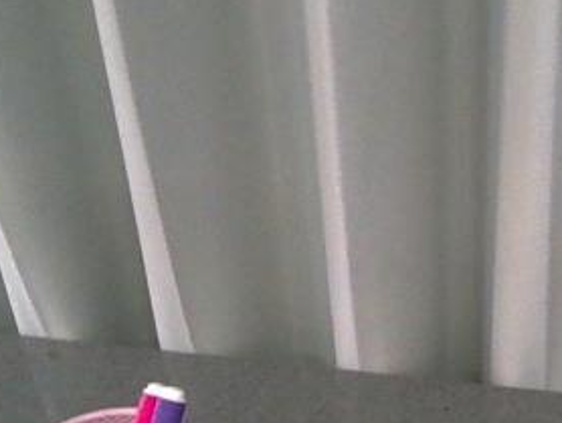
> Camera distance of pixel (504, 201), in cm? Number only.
57.9
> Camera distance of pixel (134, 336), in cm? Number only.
77.8
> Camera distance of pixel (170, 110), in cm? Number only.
63.2
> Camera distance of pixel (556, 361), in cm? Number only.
60.3
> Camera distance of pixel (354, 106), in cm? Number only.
57.9
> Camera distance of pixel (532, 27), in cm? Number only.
52.0
